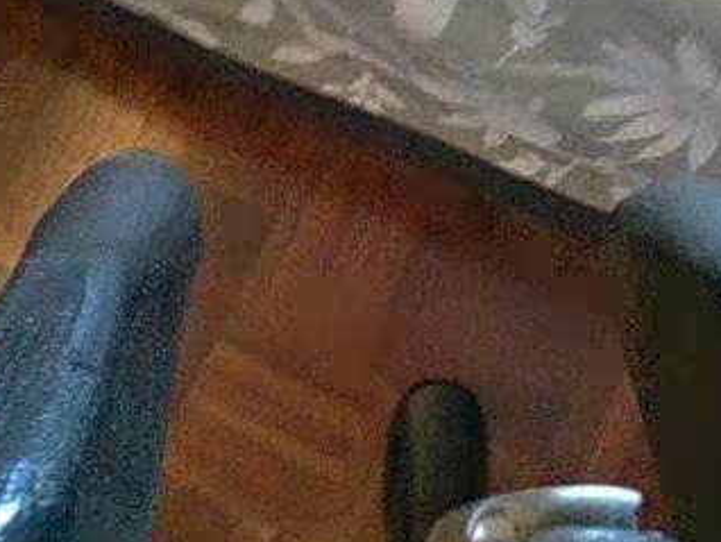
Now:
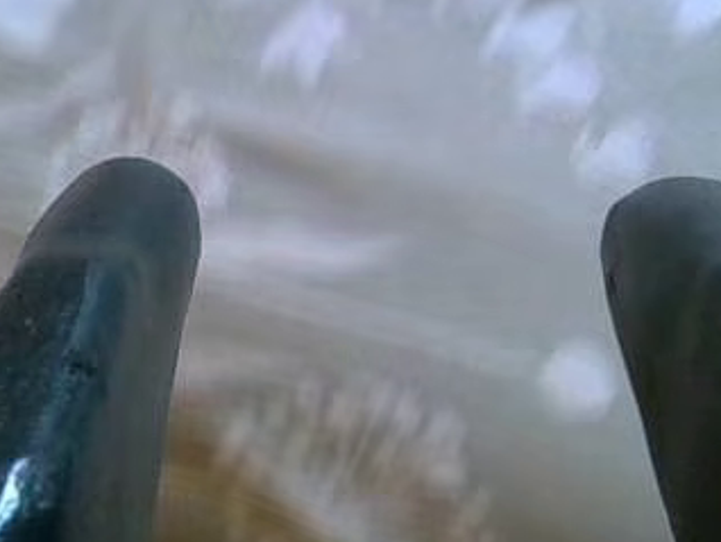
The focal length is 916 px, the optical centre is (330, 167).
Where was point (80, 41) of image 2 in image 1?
out of view
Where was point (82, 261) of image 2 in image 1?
on the gripper
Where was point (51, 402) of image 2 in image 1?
on the gripper
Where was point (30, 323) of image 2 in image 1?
on the gripper
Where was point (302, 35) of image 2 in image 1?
out of view
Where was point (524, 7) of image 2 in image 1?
out of view
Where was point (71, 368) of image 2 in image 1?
on the gripper
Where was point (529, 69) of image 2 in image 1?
out of view
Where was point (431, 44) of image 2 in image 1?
out of view
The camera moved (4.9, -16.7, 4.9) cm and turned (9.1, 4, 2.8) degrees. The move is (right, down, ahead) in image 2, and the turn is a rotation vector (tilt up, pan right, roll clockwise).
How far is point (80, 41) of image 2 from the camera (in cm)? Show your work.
In image 1: out of view, so can't triangulate
Depth by eye ≈ 31.0 cm
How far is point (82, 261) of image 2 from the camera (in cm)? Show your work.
In image 1: it moves with the camera, so can't triangulate
Depth by eye ≈ 7.3 cm
